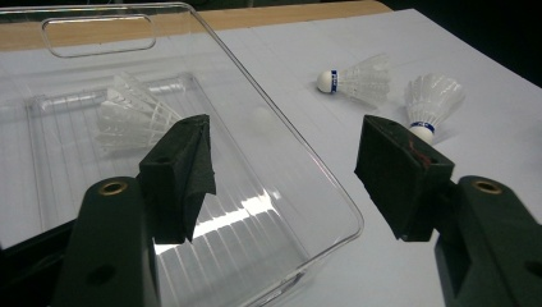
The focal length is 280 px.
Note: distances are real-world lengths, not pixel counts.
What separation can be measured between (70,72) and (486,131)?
19.27 inches

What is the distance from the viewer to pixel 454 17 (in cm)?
63.5

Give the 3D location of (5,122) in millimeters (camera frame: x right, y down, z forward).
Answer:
(-221, -26, 229)

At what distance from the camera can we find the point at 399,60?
436mm

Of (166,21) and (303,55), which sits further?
(303,55)

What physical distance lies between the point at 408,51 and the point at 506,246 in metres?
0.483

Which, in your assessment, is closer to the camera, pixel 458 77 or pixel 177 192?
pixel 177 192

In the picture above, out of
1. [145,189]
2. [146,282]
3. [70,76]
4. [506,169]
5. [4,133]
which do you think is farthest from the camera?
[506,169]

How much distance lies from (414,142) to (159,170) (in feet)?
0.251

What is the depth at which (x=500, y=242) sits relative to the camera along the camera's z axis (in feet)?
0.182

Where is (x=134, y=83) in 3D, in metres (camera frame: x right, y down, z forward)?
(-0.102, -0.052, 0.207)

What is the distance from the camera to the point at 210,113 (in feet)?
0.924

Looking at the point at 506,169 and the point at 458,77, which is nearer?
the point at 506,169

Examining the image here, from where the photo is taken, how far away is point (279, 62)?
368mm

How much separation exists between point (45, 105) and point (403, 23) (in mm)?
579

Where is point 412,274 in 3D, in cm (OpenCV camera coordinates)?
(10.8, 9.2, 21.1)

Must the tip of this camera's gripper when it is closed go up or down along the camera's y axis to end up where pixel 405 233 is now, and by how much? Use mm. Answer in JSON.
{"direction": "down", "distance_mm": 29}

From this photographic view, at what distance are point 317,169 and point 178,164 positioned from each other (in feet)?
0.333

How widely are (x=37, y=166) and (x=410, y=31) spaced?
23.13 inches

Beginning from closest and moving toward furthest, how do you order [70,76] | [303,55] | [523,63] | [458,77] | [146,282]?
[146,282]
[70,76]
[303,55]
[458,77]
[523,63]

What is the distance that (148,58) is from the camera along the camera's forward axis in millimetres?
322

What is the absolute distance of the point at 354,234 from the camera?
0.134 metres

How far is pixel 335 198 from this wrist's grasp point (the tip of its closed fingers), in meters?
0.065

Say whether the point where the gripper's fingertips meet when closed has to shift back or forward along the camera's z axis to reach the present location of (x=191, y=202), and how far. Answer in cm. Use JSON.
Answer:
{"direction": "back", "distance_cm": 2.0}

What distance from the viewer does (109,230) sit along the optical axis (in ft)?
0.194

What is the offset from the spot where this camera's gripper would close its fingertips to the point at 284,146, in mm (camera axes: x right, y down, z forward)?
(4, 0, 79)

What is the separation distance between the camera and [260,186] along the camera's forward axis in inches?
9.30
